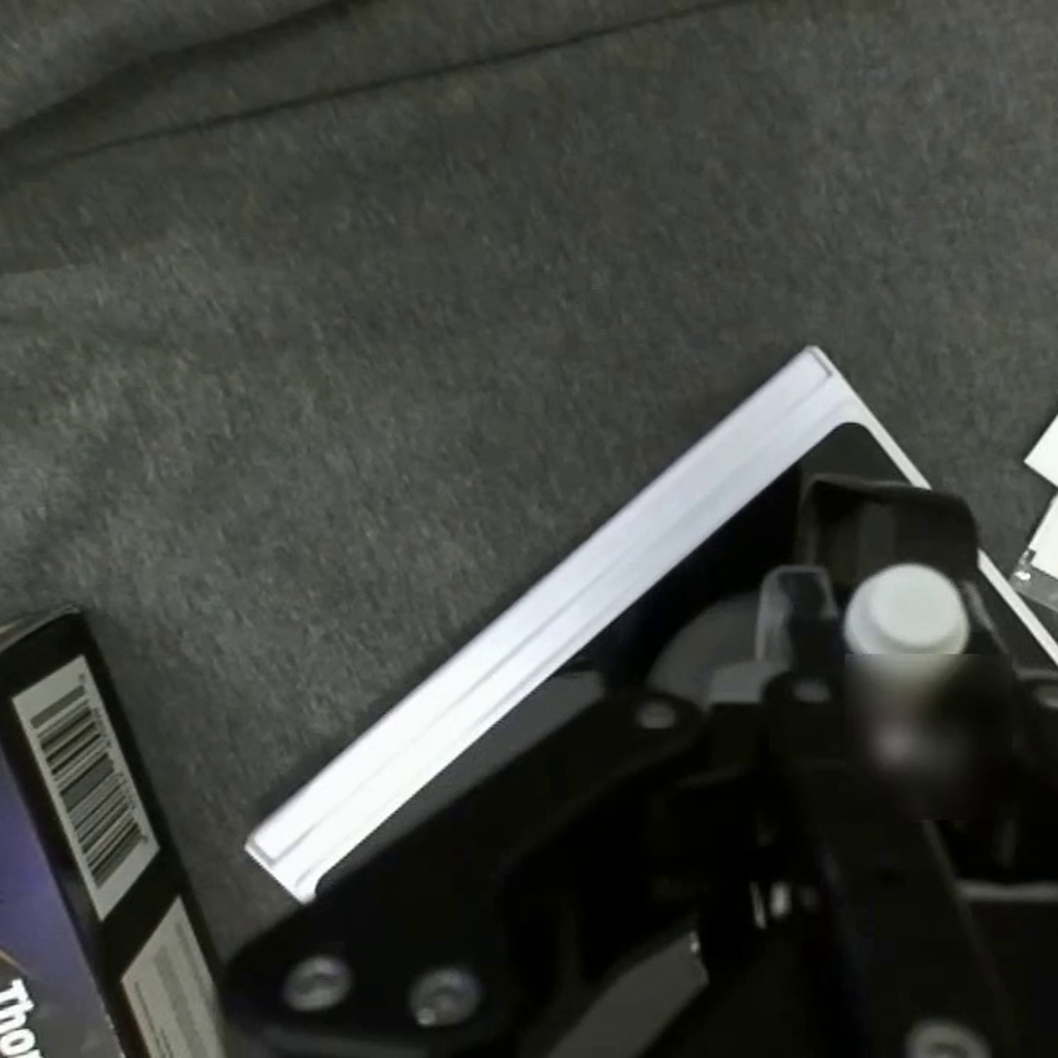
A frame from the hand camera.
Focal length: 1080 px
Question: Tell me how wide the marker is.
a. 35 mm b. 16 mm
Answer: b. 16 mm

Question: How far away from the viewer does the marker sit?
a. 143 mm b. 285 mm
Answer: a. 143 mm

